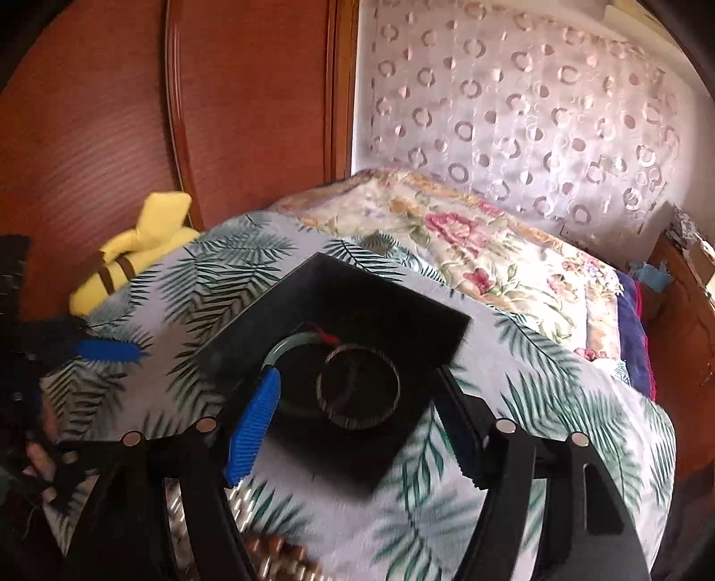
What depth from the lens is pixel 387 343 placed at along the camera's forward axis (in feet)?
0.683

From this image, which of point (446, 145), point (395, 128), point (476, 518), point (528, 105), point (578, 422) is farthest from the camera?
point (395, 128)

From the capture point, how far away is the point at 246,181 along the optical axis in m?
0.884

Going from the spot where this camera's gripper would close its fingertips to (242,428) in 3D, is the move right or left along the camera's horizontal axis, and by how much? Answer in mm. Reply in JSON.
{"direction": "left", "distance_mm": 36}

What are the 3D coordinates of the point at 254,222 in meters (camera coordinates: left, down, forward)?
(0.149, -0.115, 0.370)

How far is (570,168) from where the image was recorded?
1196 millimetres

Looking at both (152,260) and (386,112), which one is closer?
(152,260)

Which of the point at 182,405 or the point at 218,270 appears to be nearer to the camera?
the point at 182,405

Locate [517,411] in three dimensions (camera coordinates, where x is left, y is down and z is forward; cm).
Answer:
(-12.5, 8.4, 17.4)

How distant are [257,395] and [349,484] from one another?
100mm

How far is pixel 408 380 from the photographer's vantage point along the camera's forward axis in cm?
19.1

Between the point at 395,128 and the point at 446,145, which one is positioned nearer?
the point at 446,145

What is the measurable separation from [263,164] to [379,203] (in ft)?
1.565

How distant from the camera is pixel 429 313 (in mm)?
180

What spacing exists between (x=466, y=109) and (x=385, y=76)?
65.7 cm

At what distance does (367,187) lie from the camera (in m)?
1.077

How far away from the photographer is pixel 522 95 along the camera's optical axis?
110.9cm

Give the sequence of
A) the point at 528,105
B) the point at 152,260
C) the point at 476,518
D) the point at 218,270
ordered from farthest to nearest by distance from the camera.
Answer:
the point at 528,105 > the point at 152,260 > the point at 218,270 > the point at 476,518

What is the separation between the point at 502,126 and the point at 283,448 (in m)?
1.964

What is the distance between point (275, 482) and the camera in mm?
141

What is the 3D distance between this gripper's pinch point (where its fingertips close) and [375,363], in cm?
6.6

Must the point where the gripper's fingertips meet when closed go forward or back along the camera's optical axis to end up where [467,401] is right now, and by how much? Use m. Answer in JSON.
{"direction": "back", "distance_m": 0.044}

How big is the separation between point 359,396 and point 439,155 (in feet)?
6.516

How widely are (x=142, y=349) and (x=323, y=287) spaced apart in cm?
18.9

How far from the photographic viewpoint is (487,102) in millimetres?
1273

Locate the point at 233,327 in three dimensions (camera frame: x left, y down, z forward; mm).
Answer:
(78, 16, 162)

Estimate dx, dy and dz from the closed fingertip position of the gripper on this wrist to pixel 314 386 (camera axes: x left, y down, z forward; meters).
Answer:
(0.031, 0.024, 0.061)
